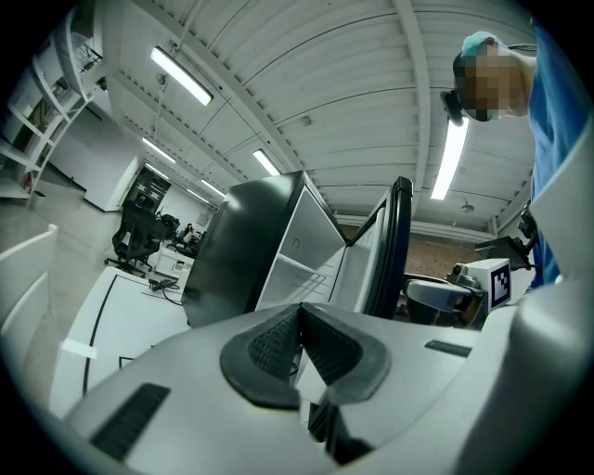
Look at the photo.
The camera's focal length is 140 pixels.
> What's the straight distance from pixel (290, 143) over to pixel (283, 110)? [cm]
around 56.1 cm
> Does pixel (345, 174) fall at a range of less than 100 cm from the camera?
nope
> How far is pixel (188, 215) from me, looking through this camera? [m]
around 4.526 m
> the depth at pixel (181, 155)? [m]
around 3.086 m
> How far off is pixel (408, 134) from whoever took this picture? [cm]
around 118.9 cm
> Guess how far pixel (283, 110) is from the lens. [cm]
around 150.8 cm
